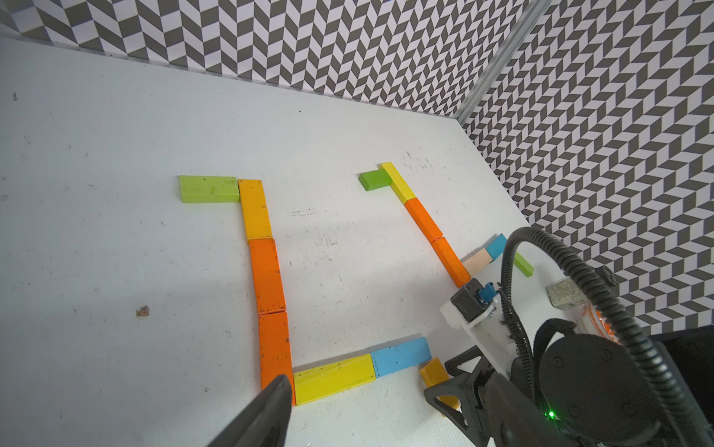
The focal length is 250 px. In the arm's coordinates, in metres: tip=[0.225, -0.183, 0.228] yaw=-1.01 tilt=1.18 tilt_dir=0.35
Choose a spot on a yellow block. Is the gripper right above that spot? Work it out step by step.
Yellow block: pixel (321, 382)
Where the gripper would land: (284, 418)
Offset right in the picture ≈ 0.029 m
Offset up in the picture ≈ 0.030 m
Picture right, in the arm's axes = (cos(yaw), sin(yaw)) = (cos(-1.01), sin(-1.01)) = (0.532, -0.847)
Picture up, in the arm's axes = (-sin(yaw), cos(yaw)) = (0.847, 0.532)
Move = offset right * picture right + offset up * picture up = 0.029 * (0.532, -0.847) + 0.030 * (0.847, 0.532) = (0.041, -0.009) m
Goal = tip + move = (0.225, -0.183) + (0.041, -0.009) = (0.266, -0.192) m
Distance to move = sqrt(0.041^2 + (-0.009)^2) = 0.042 m
Lined up (within 0.02 m)? 0.042 >= 0.02, so no
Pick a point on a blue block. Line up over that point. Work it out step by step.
Blue block: pixel (402, 356)
Where the gripper would land: (284, 418)
Offset right in the picture ≈ 0.132 m
Offset up in the picture ≈ 0.065 m
Picture right, in the arm's axes = (cos(yaw), sin(yaw)) = (cos(-1.01), sin(-1.01)) = (0.532, -0.847)
Picture up, in the arm's axes = (-sin(yaw), cos(yaw)) = (0.847, 0.532)
Move = offset right * picture right + offset up * picture up = 0.132 * (0.532, -0.847) + 0.065 * (0.847, 0.532) = (0.125, -0.077) m
Goal = tip + move = (0.225, -0.183) + (0.125, -0.077) = (0.350, -0.260) m
Distance to move = sqrt(0.125^2 + (-0.077)^2) = 0.147 m
Lined up already (within 0.02 m)? 0.147 >= 0.02, so no
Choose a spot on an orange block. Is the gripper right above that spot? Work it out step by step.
Orange block: pixel (412, 205)
Where the gripper would land: (284, 418)
Offset right in the picture ≈ 0.167 m
Offset up in the picture ≈ 0.317 m
Picture right, in the arm's axes = (cos(yaw), sin(yaw)) = (cos(-1.01), sin(-1.01)) = (0.532, -0.847)
Picture up, in the arm's axes = (-sin(yaw), cos(yaw)) = (0.847, 0.532)
Move = offset right * picture right + offset up * picture up = 0.167 * (0.532, -0.847) + 0.317 * (0.847, 0.532) = (0.357, 0.027) m
Goal = tip + move = (0.225, -0.183) + (0.357, 0.027) = (0.582, -0.156) m
Distance to move = sqrt(0.357^2 + 0.027^2) = 0.358 m
Lined up (within 0.02 m)? 0.358 >= 0.02, so no
